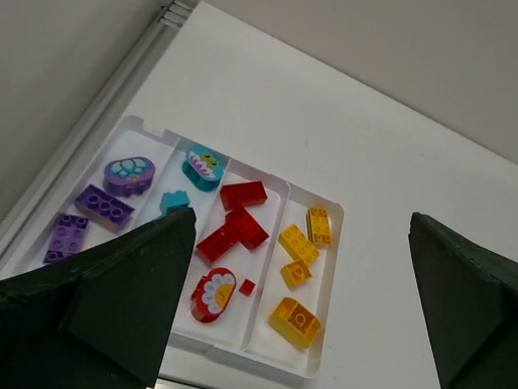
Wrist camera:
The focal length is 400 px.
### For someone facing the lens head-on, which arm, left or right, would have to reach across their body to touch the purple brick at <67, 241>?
left

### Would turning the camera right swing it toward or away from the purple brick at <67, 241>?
away from

